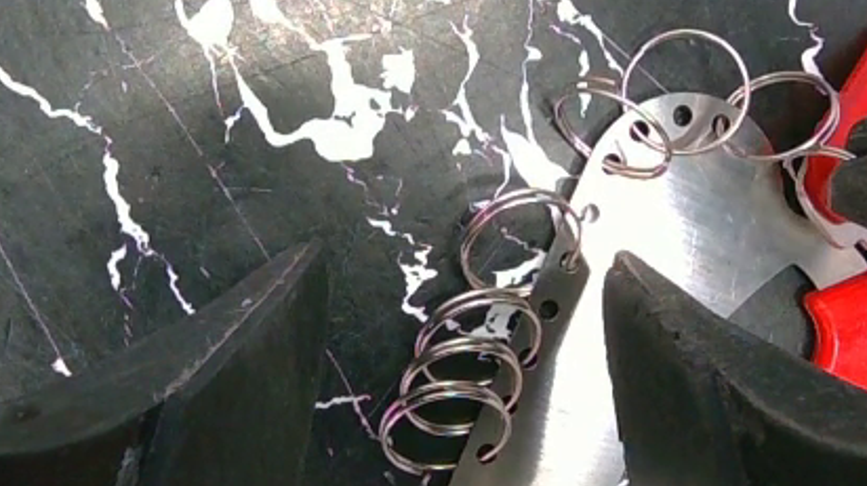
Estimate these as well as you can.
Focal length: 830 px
1. Quick check: is the red grip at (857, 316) within 20 centimetres of the fingertips on the gripper, as the crow flies? Answer yes or no.
yes
2. Looking at the frame, which way is the red grip from the metal plate at (712, 226), up or down?
down
3. From the viewpoint of the camera, is the red grip to the right or left of the metal plate at (712, 226)?
right
